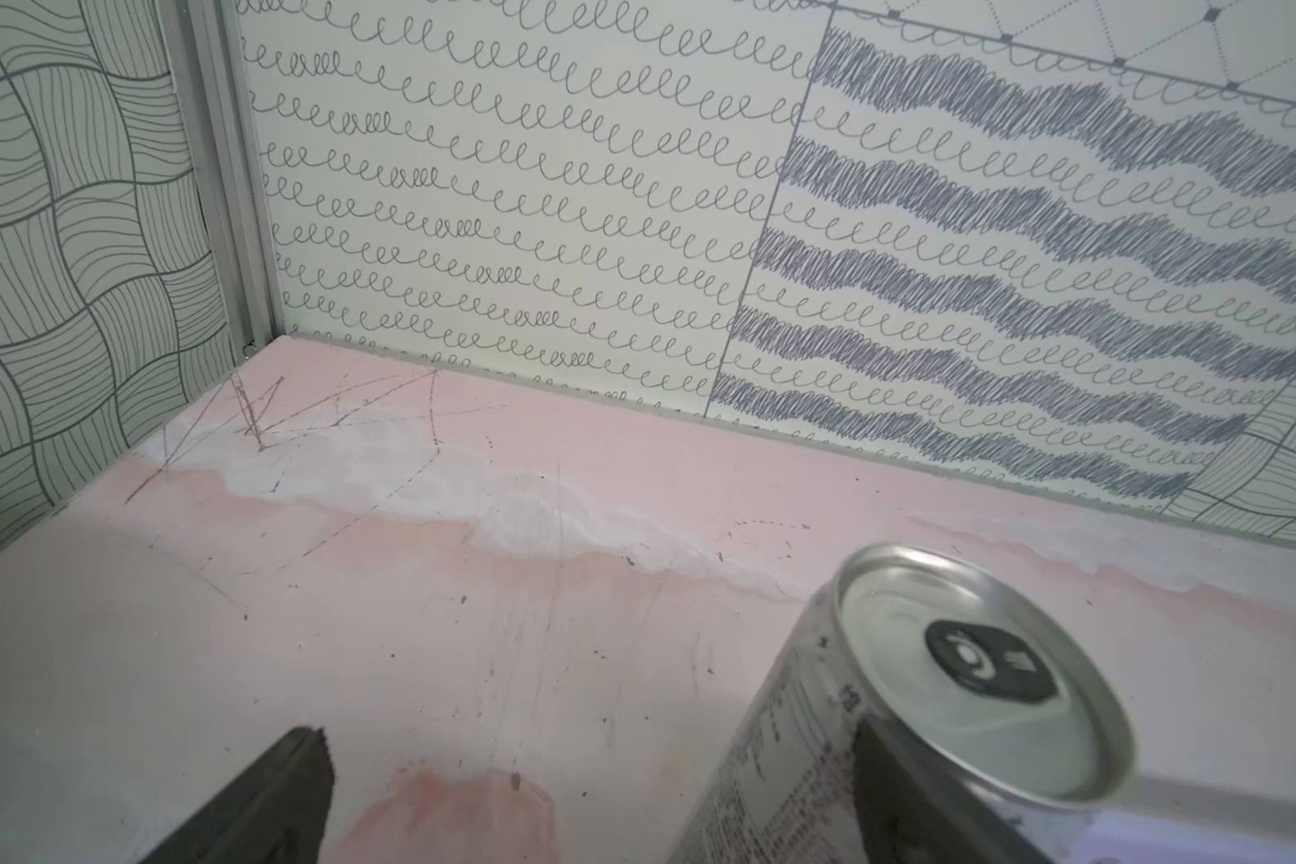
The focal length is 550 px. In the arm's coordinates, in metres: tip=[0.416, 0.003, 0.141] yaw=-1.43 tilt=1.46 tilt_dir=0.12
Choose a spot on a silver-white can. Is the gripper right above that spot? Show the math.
Silver-white can: pixel (920, 639)
Where the gripper would land: below the picture
Offset right in the picture ≈ 0.065 m
Offset up in the picture ≈ 0.020 m
Picture right, in the arm's axes = (cos(yaw), sin(yaw)) = (cos(-1.43), sin(-1.43)) = (0.140, -0.990)
Picture up, in the arm's axes = (-sin(yaw), cos(yaw)) = (0.990, 0.140)
Move = offset right · picture right + offset up · picture up = 0.065 · (0.140, -0.990) + 0.020 · (0.990, 0.140) = (0.029, -0.062) m
Target = tip + move = (0.416, 0.003) + (0.029, -0.062) = (0.445, -0.059) m
Length of the move = √(0.029² + (-0.062)²) = 0.068 m
Lined up (within 0.02 m)? 0.068 ≥ 0.02, so no
